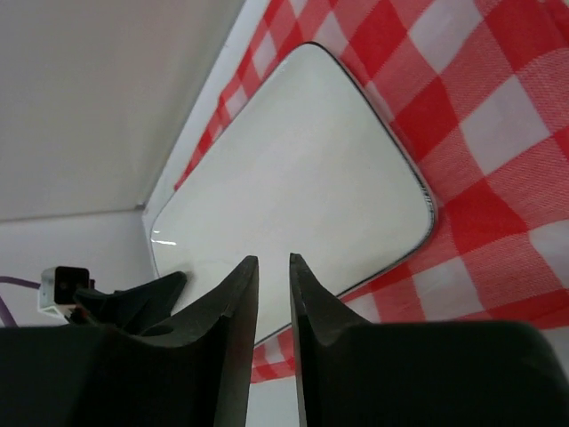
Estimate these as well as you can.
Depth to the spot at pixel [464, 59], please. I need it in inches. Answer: 6
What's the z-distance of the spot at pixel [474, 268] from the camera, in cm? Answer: 16
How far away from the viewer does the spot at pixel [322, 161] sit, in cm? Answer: 24
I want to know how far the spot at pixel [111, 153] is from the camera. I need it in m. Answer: 0.56
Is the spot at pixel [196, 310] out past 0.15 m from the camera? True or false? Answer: false
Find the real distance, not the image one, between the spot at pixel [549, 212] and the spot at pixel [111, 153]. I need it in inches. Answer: 23
